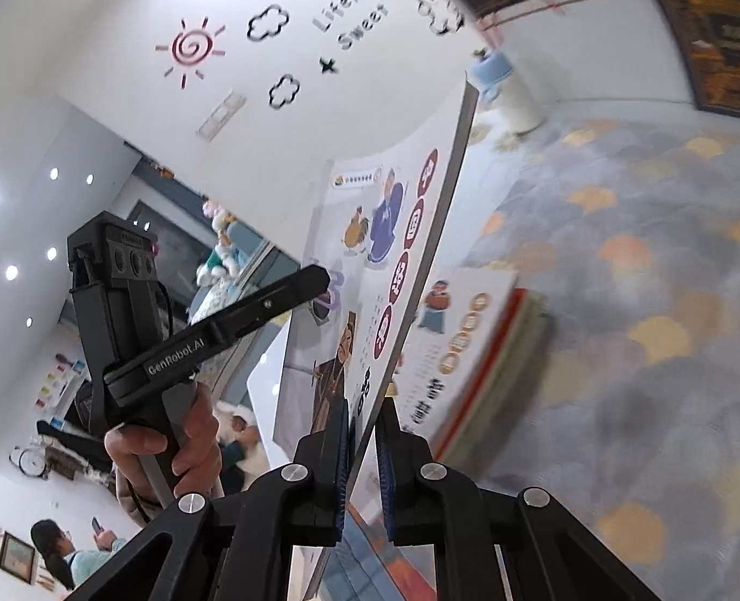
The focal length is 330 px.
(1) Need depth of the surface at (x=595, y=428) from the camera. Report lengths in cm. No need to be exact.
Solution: ~18 cm
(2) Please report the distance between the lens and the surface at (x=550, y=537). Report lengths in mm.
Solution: ~50 mm
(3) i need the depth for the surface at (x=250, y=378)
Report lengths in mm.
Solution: ~669 mm
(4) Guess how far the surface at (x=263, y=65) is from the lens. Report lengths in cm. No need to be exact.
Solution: ~121 cm
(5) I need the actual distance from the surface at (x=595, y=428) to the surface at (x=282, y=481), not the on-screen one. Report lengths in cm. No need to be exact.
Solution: ~22 cm
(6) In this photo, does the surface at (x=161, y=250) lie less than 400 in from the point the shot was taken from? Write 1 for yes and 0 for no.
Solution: 1
